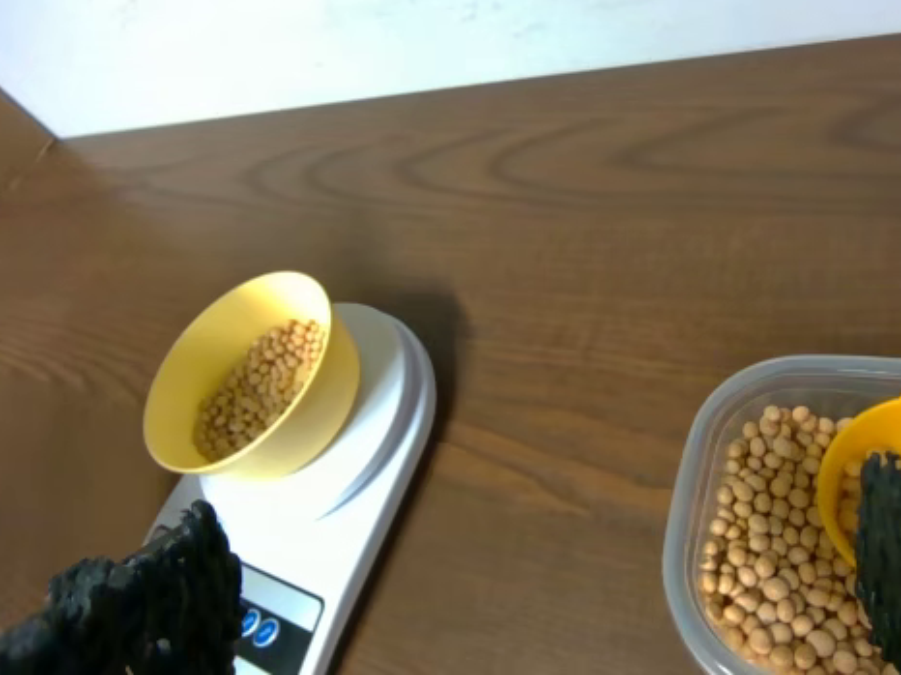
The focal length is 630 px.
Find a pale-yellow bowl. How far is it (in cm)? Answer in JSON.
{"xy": [281, 296], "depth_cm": 36.5}
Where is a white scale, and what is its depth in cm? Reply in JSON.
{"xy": [306, 521], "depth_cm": 32.3}
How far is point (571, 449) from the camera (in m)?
0.323
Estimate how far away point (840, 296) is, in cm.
31.7
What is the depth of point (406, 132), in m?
0.564
